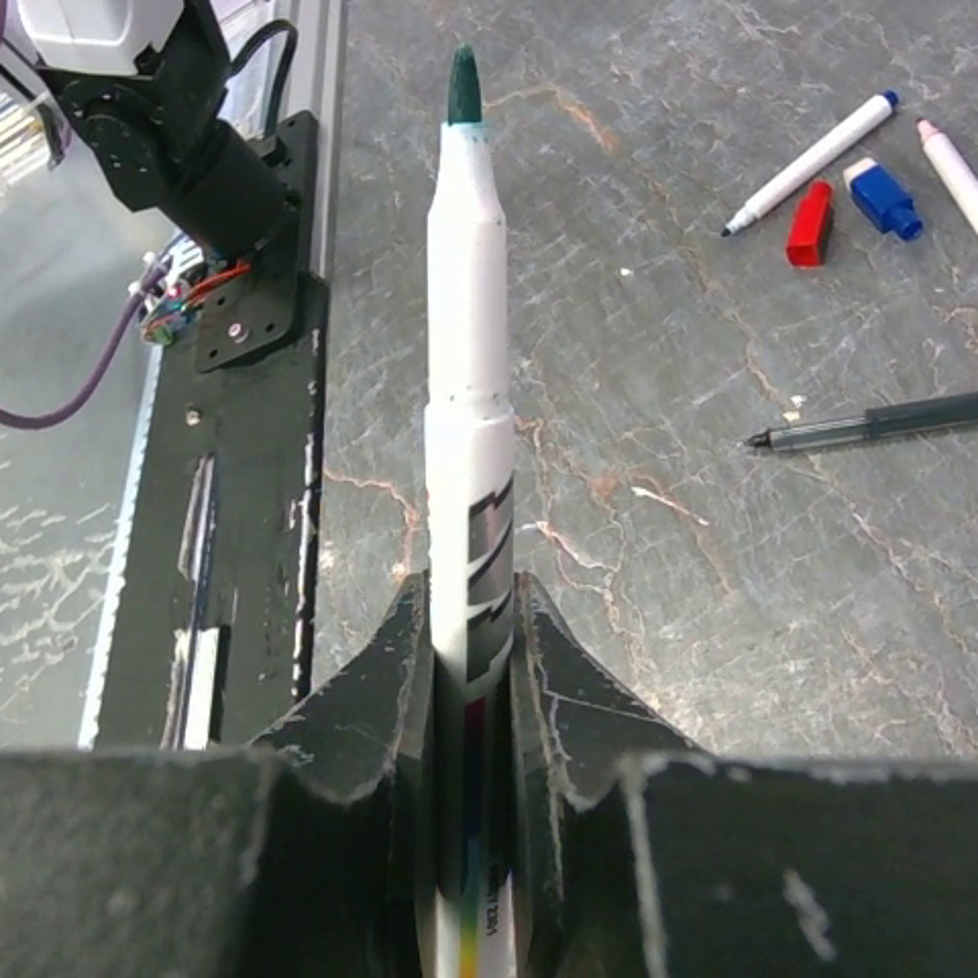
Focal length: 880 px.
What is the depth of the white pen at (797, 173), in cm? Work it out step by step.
Actual size ~ 8.5 cm
Opposite edges: (721, 234), (895, 96)
Size in the image = sqrt((895 - 721)**2 + (234 - 96)**2) = 222 px
Depth = focal length * actual size / size in the image = 880 * 8.5 / 222 = 33.7 cm
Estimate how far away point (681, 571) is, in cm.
30.7
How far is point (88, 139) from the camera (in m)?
0.433
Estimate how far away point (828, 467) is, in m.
0.298
